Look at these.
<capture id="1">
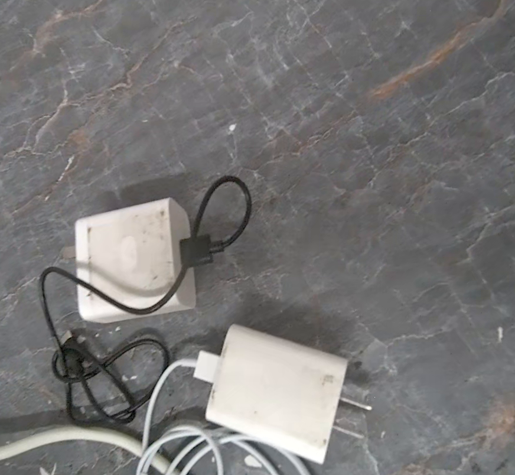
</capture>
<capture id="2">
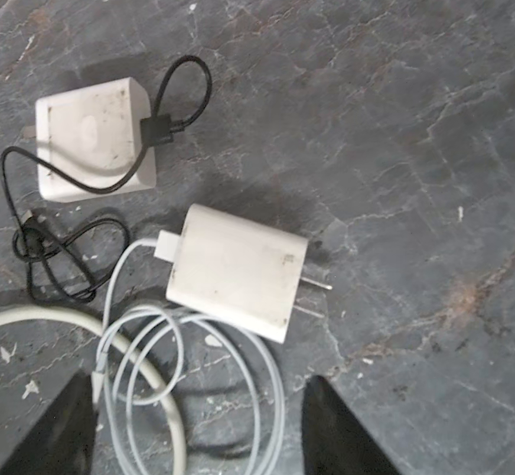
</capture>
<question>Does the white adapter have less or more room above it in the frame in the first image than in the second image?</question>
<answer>more</answer>
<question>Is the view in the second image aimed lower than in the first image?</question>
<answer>yes</answer>
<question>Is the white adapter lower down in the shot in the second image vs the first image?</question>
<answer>no</answer>
